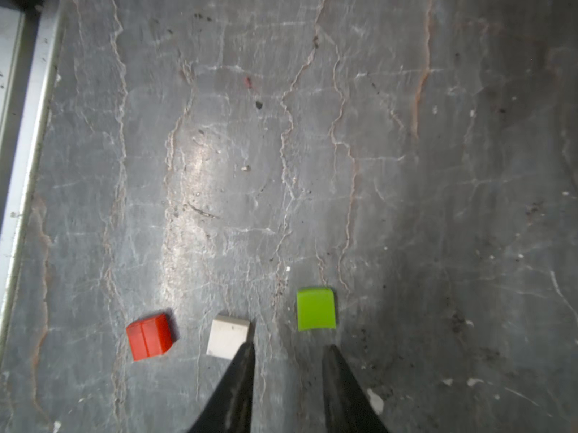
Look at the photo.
**Question:** Tell me the distance between the camera and the spot at pixel (82, 268). In millimeters, please.
**Answer:** Roughly 126 mm.

**Question:** How much is the distance from the white cover at (228, 335) to the green cover at (316, 308)? In millimeters, please.
**Answer:** Roughly 44 mm.

**Question:** Estimate the real-world distance between the spot at pixel (82, 268) and the red cover at (149, 336). In millimeters, please.
**Answer:** Roughly 49 mm.

**Question:** How distant is the spot at pixel (343, 276) from the spot at pixel (325, 56)? In millimeters, please.
**Answer:** Roughly 104 mm.

**Question:** Is the green cover at (316, 308) less than 200 mm out from the lens? Reply YES or NO.
**Answer:** YES.

**Question:** Estimate the camera's range to the red cover at (149, 336). In millimeters, please.
**Answer:** Roughly 119 mm.

